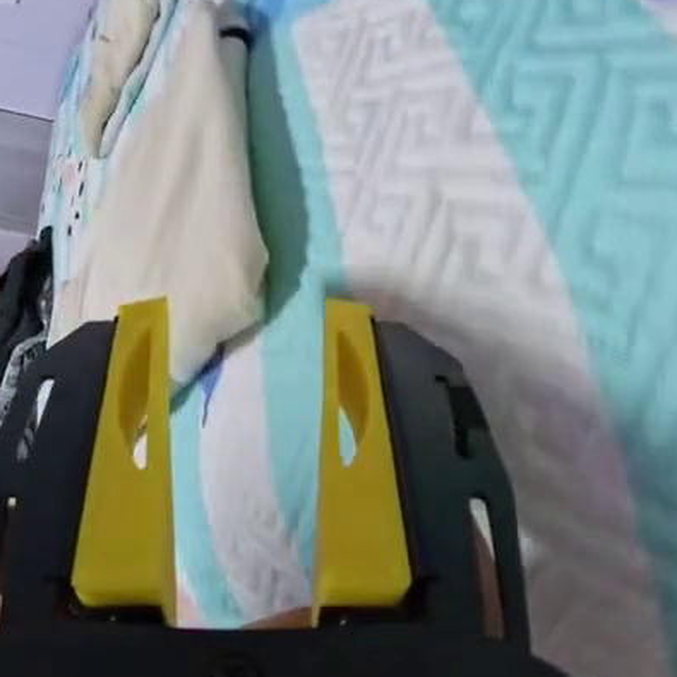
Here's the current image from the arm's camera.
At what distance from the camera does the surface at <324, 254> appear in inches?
7.6 inches

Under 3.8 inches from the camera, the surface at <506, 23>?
No

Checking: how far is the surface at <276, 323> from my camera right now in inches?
8.3 inches

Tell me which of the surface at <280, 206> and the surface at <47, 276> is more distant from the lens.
The surface at <47, 276>

